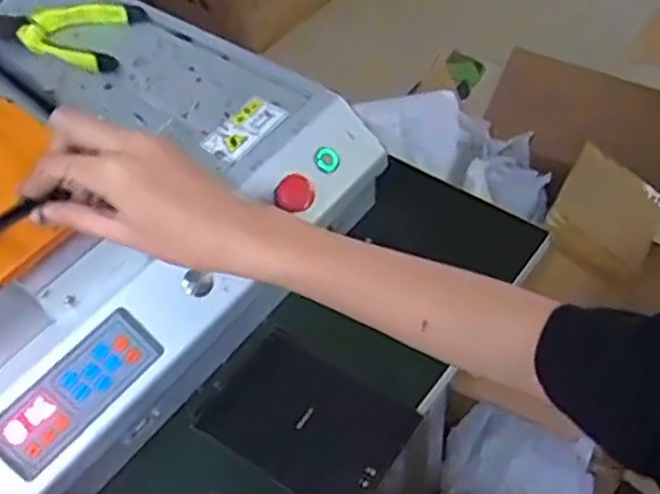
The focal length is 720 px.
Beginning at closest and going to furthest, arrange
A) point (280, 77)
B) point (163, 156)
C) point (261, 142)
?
point (163, 156) < point (261, 142) < point (280, 77)

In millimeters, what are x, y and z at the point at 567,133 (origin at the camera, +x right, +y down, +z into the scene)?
(380, -182, 1137)

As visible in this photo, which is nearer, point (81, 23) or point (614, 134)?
point (81, 23)

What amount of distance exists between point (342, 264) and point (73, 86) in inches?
10.93

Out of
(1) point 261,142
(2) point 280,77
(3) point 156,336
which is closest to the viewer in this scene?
(3) point 156,336

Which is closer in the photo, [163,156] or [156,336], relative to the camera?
[163,156]

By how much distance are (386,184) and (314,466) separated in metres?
0.27

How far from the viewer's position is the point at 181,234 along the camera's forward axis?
1.375ft

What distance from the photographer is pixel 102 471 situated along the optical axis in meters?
0.52

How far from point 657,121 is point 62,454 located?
0.98 metres

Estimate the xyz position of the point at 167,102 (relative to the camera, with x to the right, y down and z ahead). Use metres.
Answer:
(-0.137, -0.123, 0.620)

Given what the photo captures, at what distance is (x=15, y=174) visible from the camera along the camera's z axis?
1.631 feet

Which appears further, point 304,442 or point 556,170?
point 556,170

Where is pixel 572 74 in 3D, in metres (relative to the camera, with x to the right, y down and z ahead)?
(0.376, -0.268, 1.101)

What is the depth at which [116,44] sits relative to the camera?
26.28 inches

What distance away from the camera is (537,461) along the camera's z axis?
0.96 m

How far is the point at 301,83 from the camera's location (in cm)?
62.0

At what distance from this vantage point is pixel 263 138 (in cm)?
56.8

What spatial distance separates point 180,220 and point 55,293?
0.13 m

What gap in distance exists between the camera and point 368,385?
55.5cm

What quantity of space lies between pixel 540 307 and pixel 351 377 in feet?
0.56

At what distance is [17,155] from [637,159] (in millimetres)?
975

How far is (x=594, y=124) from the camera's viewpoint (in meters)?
1.12
